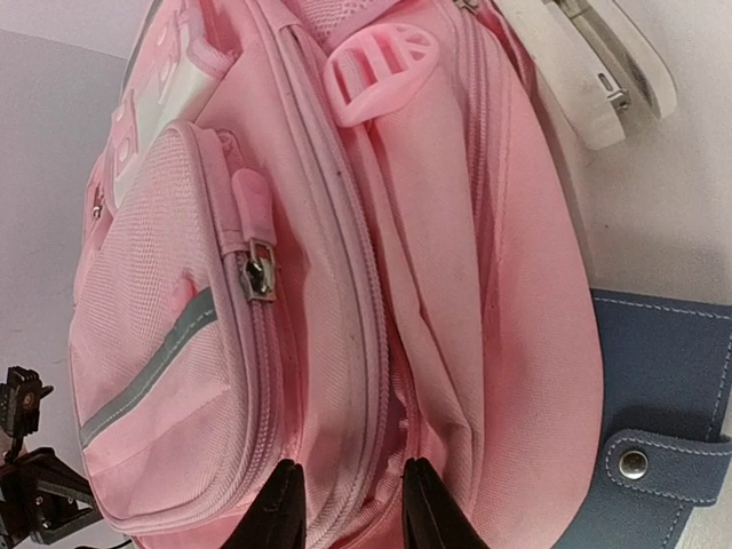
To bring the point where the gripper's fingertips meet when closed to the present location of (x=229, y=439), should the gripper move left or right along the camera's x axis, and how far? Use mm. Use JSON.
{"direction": "left", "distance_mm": 38}

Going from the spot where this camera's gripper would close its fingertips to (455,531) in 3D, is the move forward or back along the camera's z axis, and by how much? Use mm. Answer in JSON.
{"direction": "back", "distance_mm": 32}

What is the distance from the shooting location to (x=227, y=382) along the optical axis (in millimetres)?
99

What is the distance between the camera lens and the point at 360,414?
9.9 centimetres

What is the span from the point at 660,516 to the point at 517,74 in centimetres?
17.0

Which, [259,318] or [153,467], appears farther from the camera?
[153,467]

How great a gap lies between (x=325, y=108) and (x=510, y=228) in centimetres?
7.2

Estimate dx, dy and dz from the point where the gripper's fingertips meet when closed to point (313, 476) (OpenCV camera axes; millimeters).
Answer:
(-14, 4, 5)

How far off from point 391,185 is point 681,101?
11.5cm

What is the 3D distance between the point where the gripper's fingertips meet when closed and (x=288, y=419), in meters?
0.026

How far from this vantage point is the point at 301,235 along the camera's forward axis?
112mm

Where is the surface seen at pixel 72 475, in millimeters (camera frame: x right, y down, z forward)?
(-232, 162, 233)

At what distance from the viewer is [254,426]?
9.7cm

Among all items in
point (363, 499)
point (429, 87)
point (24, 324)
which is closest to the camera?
point (363, 499)

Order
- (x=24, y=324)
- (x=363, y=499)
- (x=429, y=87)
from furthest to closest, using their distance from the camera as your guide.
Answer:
(x=24, y=324)
(x=429, y=87)
(x=363, y=499)

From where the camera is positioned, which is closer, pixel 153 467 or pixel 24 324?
pixel 153 467

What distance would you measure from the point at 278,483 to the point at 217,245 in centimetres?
6.5

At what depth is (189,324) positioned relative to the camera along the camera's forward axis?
0.361 feet

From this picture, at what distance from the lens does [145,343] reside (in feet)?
0.440

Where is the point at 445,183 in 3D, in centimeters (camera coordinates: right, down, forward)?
(2.6, -2.8, 11.4)

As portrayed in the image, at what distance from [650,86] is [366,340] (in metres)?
0.132

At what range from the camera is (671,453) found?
8.8cm

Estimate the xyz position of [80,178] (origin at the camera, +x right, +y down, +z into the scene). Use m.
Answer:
(-0.451, -0.157, 0.520)

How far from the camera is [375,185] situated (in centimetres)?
11.8

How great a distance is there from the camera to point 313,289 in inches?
4.30

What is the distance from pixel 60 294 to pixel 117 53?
42.8 cm

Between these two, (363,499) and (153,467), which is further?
(153,467)
